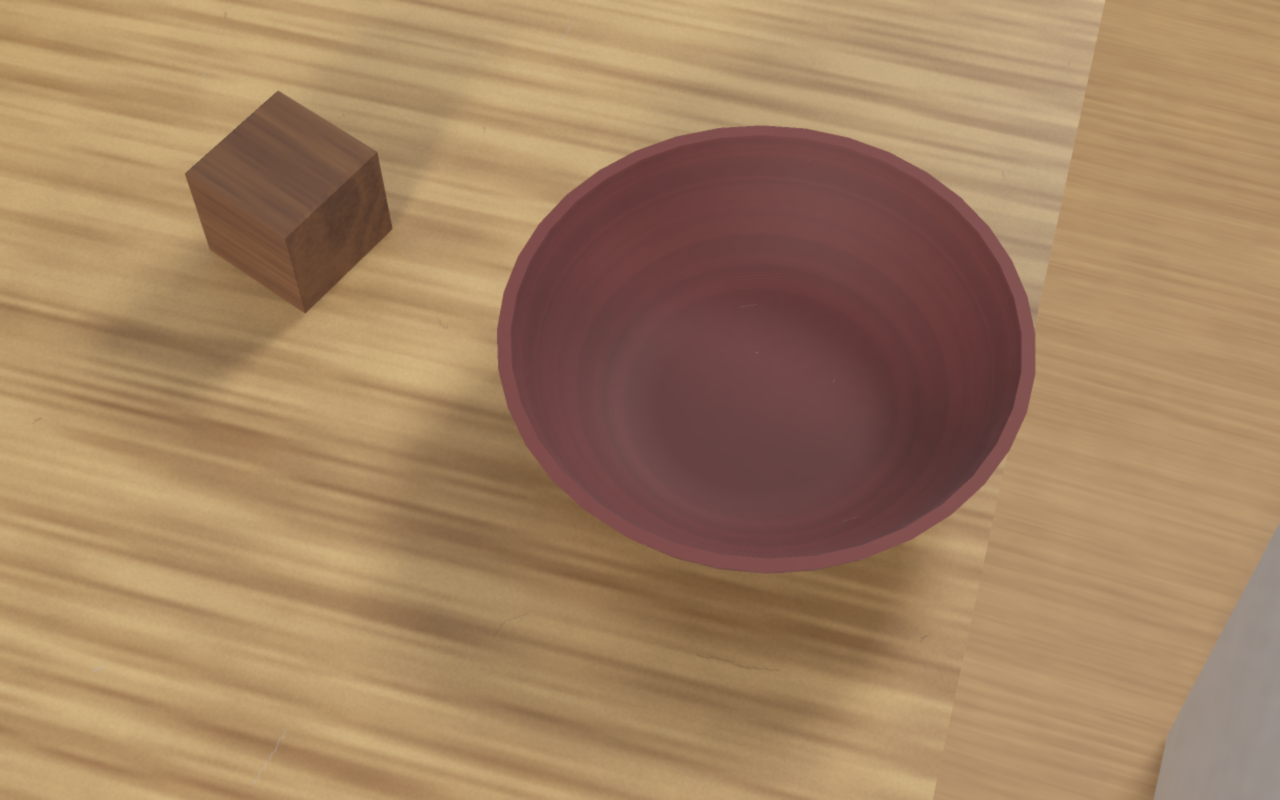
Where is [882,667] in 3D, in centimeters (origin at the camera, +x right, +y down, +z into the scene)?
(5.2, 5.7, 42.4)

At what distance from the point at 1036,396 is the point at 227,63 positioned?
95.8 centimetres

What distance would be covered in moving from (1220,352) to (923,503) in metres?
1.049

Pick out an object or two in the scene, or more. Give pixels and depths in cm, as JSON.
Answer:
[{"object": "bowl", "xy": [766, 348], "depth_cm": 46.4}]

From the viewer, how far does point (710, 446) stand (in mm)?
450

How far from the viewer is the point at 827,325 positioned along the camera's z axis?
0.467 m

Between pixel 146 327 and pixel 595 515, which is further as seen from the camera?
pixel 146 327

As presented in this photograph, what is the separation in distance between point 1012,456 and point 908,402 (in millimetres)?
934

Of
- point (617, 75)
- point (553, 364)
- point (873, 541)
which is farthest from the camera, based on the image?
point (617, 75)

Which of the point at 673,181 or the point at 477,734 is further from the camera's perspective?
the point at 673,181

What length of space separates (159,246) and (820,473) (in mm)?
173

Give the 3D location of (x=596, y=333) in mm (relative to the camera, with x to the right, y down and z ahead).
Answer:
(-10, -15, 459)

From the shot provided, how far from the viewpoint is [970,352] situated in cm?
44.6

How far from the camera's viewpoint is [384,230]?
0.485m

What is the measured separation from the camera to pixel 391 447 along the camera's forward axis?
456 millimetres

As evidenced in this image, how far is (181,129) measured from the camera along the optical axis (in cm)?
50.8

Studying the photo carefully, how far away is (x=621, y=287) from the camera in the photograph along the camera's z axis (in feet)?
1.523

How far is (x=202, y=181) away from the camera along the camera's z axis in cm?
45.8
